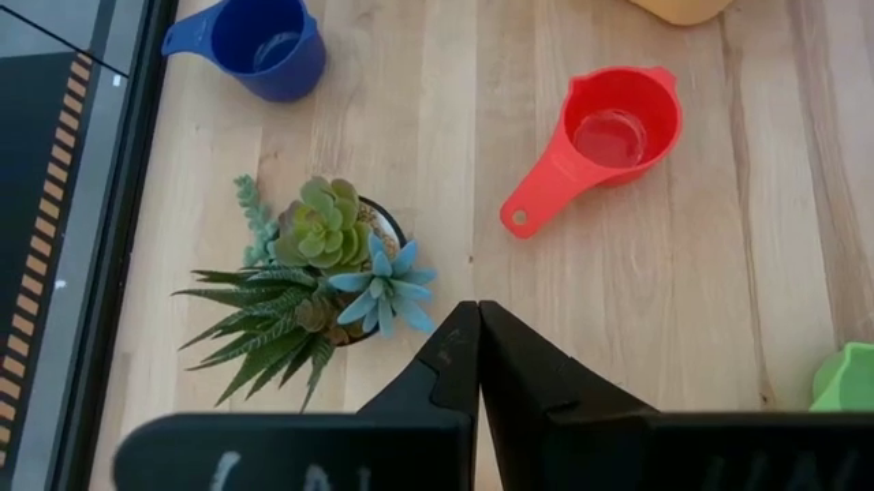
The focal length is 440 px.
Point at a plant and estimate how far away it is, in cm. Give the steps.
Pixel: (389, 287)
Edges: (329, 283), (422, 285)
Apparent size = √((422 - 329)² + (285 - 283)²) = 93 px
Actual size ≈ 5.1 cm
Depth = focal length × actual size / apparent size = 440 × 5.1 / 93 = 24.1 cm
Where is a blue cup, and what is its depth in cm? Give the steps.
Pixel: (256, 36)
Edges: (161, 51), (324, 51)
Apparent size = 324 - 161 = 163 px
Actual size ≈ 14.1 cm
Depth = focal length × actual size / apparent size = 440 × 14.1 / 163 = 38.1 cm
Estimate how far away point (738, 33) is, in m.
0.34
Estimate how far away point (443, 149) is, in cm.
35.6
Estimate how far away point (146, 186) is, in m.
0.40
